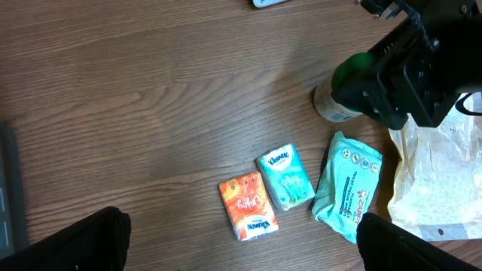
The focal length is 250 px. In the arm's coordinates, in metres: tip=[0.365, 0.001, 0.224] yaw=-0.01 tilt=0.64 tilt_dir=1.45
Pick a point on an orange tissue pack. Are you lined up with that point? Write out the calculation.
Orange tissue pack: pixel (243, 191)
Spot straight below the gripper: (227, 193)
Gap right in the image ≈ 0.019 m
Gap up in the image ≈ 0.003 m
Image right, in the arm's axes = (cos(yaw), sin(yaw)) = (cos(-0.01), sin(-0.01)) = (1.000, -0.010)
Image up, in the arm's axes = (-sin(yaw), cos(yaw)) = (0.010, 1.000)
Move = gap right × image right + gap up × image up = 0.019 × (1.000, -0.010) + 0.003 × (0.010, 1.000) = (0.019, 0.003) m
New position = tip + move = (0.365, 0.001) + (0.019, 0.003) = (0.384, 0.004) m
Distance to move = √(0.019² + 0.003²) = 0.019 m
Lined up (within 0.02 m)? 0.019 < 0.02, so yes
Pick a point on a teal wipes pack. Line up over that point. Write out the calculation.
Teal wipes pack: pixel (349, 180)
Spot straight below the gripper: (227, 193)
Gap right in the image ≈ 0.156 m
Gap up in the image ≈ 0.018 m
Image right, in the arm's axes = (cos(yaw), sin(yaw)) = (cos(-0.01), sin(-0.01)) = (1.000, -0.010)
Image up, in the arm's axes = (-sin(yaw), cos(yaw)) = (0.010, 1.000)
Move = gap right × image right + gap up × image up = 0.156 × (1.000, -0.010) + 0.018 × (0.010, 1.000) = (0.156, 0.016) m
New position = tip + move = (0.365, 0.001) + (0.156, 0.016) = (0.521, 0.017) m
Distance to move = √(0.156² + 0.016²) = 0.157 m
Already lined up (within 0.02 m)? 0.157 ≥ 0.02, so no
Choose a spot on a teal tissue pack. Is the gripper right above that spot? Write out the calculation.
Teal tissue pack: pixel (280, 165)
Spot straight below the gripper: (227, 193)
Gap right in the image ≈ 0.065 m
Gap up in the image ≈ 0.035 m
Image right, in the arm's axes = (cos(yaw), sin(yaw)) = (cos(-0.01), sin(-0.01)) = (1.000, -0.010)
Image up, in the arm's axes = (-sin(yaw), cos(yaw)) = (0.010, 1.000)
Move = gap right × image right + gap up × image up = 0.065 × (1.000, -0.010) + 0.035 × (0.010, 1.000) = (0.065, 0.034) m
New position = tip + move = (0.365, 0.001) + (0.065, 0.034) = (0.430, 0.035) m
Distance to move = √(0.065² + 0.034²) = 0.073 m
Lined up (within 0.02 m)? 0.073 ≥ 0.02, so no
